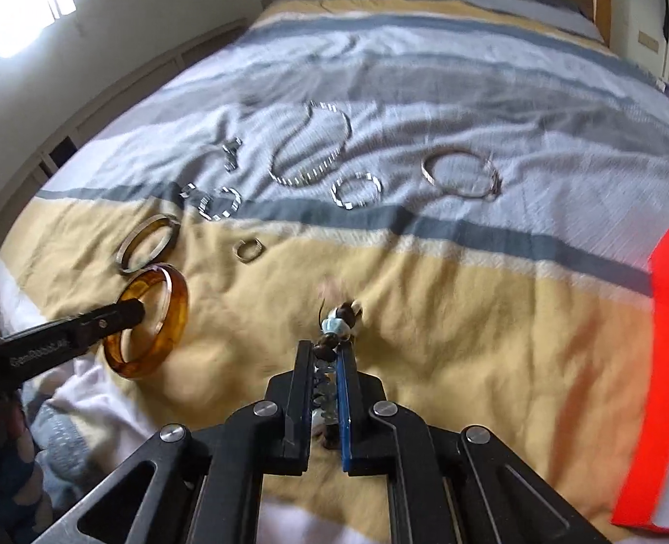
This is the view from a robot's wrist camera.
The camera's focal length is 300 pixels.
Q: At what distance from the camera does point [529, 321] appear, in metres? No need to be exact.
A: 0.14 metres
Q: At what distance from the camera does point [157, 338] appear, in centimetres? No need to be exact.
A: 13 centimetres
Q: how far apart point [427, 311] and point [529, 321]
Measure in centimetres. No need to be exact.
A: 6 centimetres
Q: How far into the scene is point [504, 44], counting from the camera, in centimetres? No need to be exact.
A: 47 centimetres
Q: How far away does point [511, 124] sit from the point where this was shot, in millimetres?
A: 258 millimetres
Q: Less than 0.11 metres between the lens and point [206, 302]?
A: No
